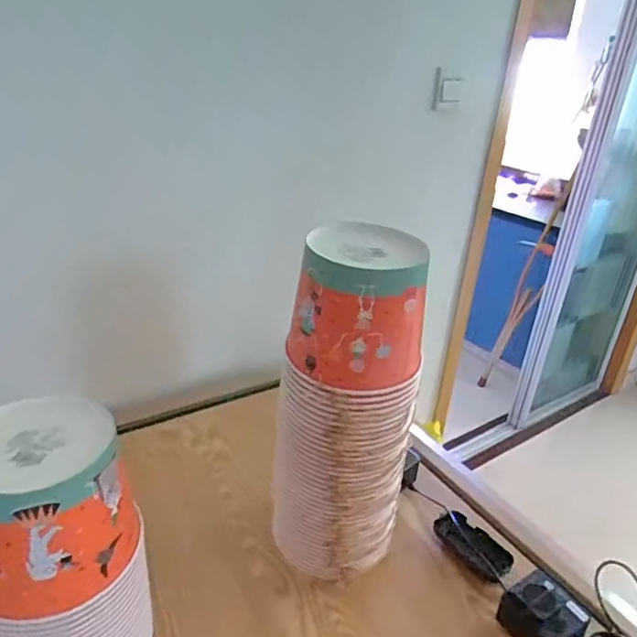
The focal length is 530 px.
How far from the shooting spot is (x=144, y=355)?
34.54 inches

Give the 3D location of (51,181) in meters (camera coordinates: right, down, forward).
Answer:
(-0.366, -0.188, 0.730)

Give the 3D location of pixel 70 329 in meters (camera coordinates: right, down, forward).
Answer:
(-0.392, 0.017, 0.841)

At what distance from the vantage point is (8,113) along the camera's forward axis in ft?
2.326

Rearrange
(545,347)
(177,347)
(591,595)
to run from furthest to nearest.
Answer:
1. (545,347)
2. (177,347)
3. (591,595)

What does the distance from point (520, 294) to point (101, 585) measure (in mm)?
2216

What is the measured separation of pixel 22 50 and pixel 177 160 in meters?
0.237

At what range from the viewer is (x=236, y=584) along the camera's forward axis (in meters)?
0.662

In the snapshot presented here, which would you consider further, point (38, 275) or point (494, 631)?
point (38, 275)

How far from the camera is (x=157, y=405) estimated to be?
3.059ft

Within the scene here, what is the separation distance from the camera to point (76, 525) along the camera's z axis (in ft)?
1.452

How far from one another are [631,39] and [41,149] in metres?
1.769

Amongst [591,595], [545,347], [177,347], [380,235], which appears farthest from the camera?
[545,347]

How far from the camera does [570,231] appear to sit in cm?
201.9

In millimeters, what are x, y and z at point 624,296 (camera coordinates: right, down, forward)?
(1320, -93, 2293)

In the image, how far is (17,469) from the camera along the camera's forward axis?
0.445 metres

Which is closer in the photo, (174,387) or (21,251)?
(21,251)

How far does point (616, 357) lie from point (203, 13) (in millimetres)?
2509

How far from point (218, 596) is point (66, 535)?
0.901 ft

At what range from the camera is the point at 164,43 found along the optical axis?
56.0 centimetres

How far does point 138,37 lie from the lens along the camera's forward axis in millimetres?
572

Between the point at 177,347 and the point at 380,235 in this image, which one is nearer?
the point at 380,235

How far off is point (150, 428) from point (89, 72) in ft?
1.804
